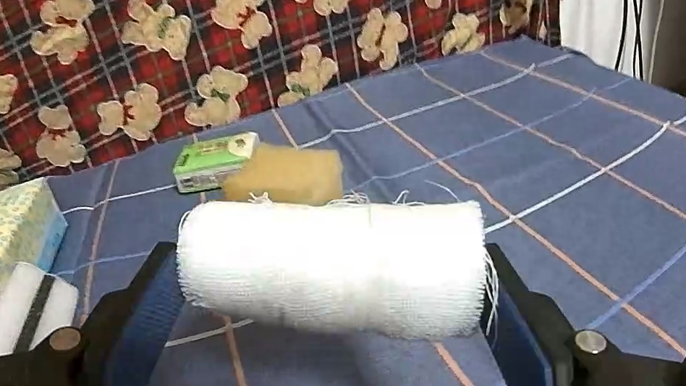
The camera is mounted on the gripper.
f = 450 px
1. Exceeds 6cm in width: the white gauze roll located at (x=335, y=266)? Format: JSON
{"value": false}
